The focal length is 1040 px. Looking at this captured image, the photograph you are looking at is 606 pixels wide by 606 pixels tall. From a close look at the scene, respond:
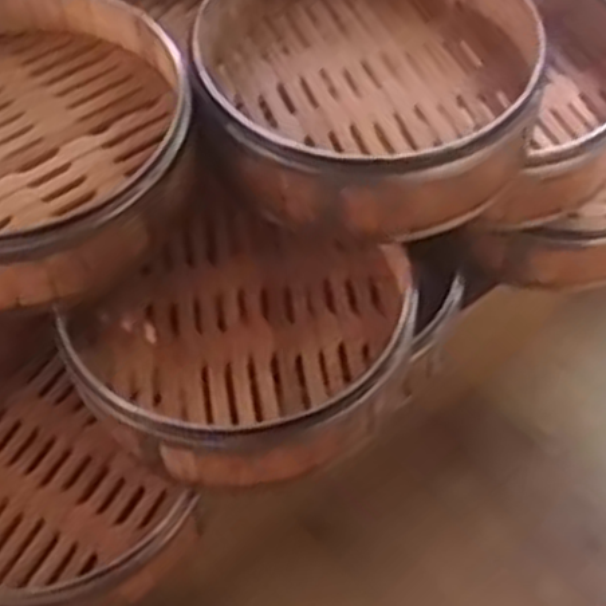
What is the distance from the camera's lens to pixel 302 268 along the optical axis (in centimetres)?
66.0

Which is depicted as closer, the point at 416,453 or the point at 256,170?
the point at 256,170

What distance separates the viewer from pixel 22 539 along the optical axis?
0.625 meters

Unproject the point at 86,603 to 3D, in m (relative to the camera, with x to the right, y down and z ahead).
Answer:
(-0.124, 0.171, 0.594)

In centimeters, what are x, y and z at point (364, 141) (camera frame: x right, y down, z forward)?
(3.6, -9.7, 62.6)

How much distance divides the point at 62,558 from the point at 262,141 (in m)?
0.275

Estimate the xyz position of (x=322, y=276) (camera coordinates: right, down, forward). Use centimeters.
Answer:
(1.2, -1.7, 65.9)

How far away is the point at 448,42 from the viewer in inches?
26.80

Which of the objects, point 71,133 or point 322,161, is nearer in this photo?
point 322,161

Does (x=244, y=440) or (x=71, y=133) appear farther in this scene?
(x=71, y=133)

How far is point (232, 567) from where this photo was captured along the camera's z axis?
2.613ft

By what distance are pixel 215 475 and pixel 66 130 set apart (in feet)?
0.759

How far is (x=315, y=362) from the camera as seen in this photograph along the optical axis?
0.618 m

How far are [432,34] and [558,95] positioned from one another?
0.123 m

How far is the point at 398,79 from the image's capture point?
661mm

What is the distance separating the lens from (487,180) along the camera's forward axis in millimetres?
602

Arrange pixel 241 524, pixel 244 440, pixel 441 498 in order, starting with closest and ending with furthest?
pixel 244 440 → pixel 241 524 → pixel 441 498

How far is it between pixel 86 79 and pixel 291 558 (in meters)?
0.391

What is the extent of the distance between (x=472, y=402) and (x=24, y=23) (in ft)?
1.680

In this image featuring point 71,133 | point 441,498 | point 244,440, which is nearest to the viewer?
point 244,440

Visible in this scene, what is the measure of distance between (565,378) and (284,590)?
1.141ft

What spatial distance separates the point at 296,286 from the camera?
2.138 feet

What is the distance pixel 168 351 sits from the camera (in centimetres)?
62.5
